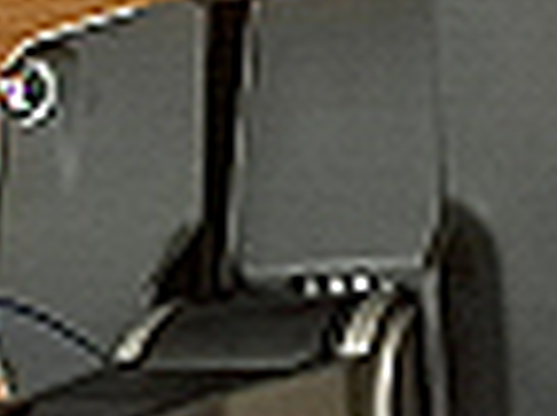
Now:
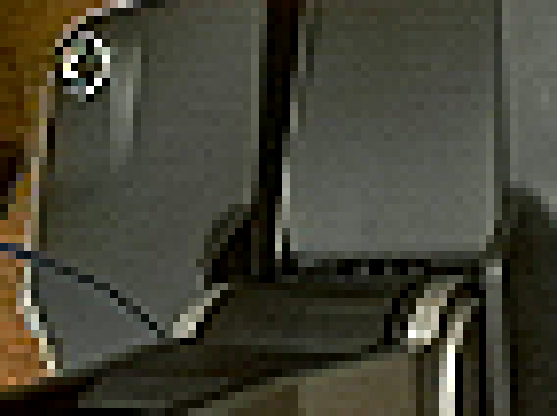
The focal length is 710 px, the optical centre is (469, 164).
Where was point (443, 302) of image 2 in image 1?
[380, 312]
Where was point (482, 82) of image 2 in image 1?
[420, 96]
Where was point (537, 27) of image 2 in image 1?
[468, 41]
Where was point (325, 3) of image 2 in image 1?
[269, 24]
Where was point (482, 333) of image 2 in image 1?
[420, 342]
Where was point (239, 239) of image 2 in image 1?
[186, 259]
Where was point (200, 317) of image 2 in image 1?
[144, 340]
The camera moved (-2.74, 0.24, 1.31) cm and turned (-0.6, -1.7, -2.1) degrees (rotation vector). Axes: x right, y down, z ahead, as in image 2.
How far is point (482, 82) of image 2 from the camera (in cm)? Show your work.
Match in image 1: (420, 96)
Lens distortion: small
Without the rotation = (420, 96) rotated by (0.6, 1.7, 2.1) degrees = (444, 87)
Disparity in x = 444 - 482 = -38 px
Pixels from centre = 444 - 469 = -25 px
Depth = (focal length · move right - pixels from centre · move ahead) / disparity = (710 · (-2.74) - (-25) · 1.31) / (-38) = (-1945.4 - (-32.75)) / (-38) = -1912.65 / (-38) = 50.3 cm
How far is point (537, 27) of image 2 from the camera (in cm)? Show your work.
Match in image 1: (468, 41)
Lens distortion: small
Without the rotation = (468, 41) rotated by (0.6, 1.7, 2.1) degrees = (494, 34)
Disparity in x = 494 - 537 = -43 px
Pixels from centre = 494 - 469 = 25 px
Depth = (focal length · move right - pixels from centre · move ahead) / disparity = (710 · (-2.74) - 25 · 1.31) / (-43) = (-1945.4 - 32.75) / (-43) = -1978.15 / (-43) = 46.0 cm
